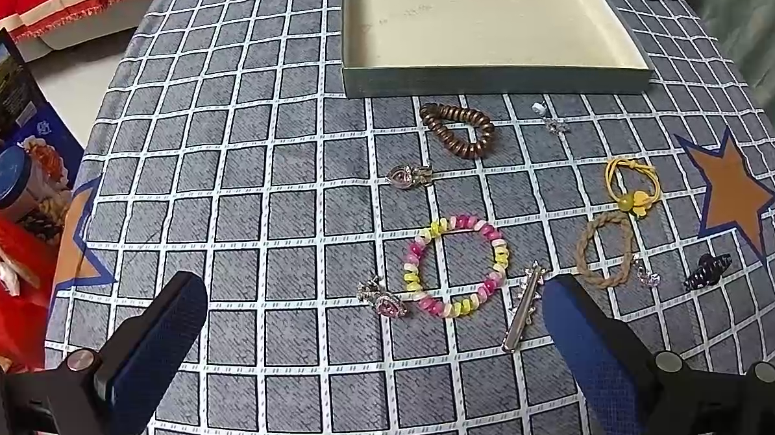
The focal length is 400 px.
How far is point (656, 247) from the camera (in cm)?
24.4
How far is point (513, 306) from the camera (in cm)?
23.2
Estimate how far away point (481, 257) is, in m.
0.252
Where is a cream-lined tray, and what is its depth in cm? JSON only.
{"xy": [431, 22], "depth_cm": 38.0}
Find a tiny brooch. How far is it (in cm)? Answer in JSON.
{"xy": [384, 303], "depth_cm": 23.6}
